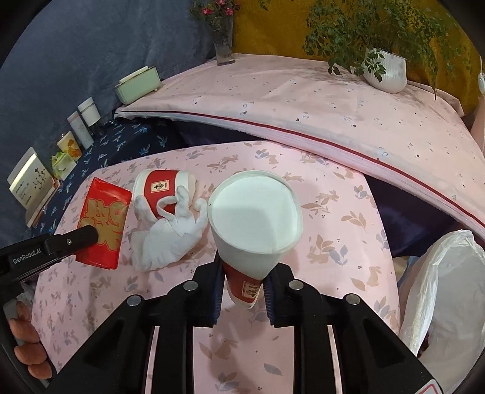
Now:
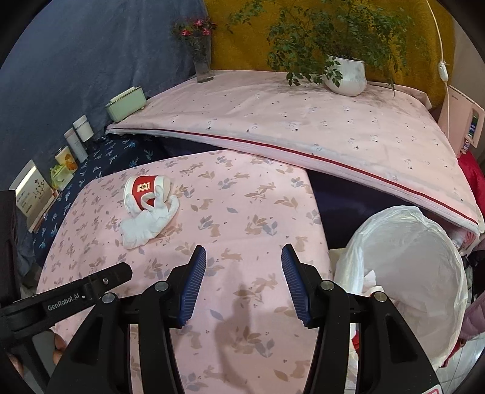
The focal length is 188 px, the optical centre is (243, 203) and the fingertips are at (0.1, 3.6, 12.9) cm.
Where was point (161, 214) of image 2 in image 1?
[187, 229]
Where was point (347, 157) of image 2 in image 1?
[414, 168]
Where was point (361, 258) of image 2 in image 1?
[434, 294]
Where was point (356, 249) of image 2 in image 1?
[431, 283]
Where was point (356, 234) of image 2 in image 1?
[429, 265]
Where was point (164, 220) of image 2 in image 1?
[191, 239]
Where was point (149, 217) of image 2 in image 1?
[170, 231]
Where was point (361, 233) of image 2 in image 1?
[434, 264]
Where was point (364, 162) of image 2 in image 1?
[428, 175]
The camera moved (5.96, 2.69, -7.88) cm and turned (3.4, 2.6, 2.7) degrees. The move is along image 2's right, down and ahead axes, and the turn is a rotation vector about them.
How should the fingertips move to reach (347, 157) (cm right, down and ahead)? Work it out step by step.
In image 1: (414, 168)
Lens distortion: too large to triangulate
Depth ≈ 28.0 cm
Right of the camera ≈ 17.8 cm
Down from the camera ≈ -7.9 cm
From the fingertips = (right, down, depth) − fingertips = (17.8, -7.9, 28.0) − (0.1, 3.6, 12.9) = (17.7, -11.5, 15.1) cm
Would the fingertips close on that exact spot? no
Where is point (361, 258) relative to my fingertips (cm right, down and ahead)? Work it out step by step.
In image 1: (434, 294)
Lens distortion: too large to triangulate
Depth ≈ 17.7 cm
Right of the camera ≈ 13.4 cm
Down from the camera ≈ 6.2 cm
From the fingertips = (right, down, depth) − fingertips = (13.4, 6.2, 17.7) − (0.1, 3.6, 12.9) = (13.3, 2.6, 4.8) cm
Would the fingertips close on that exact spot? no
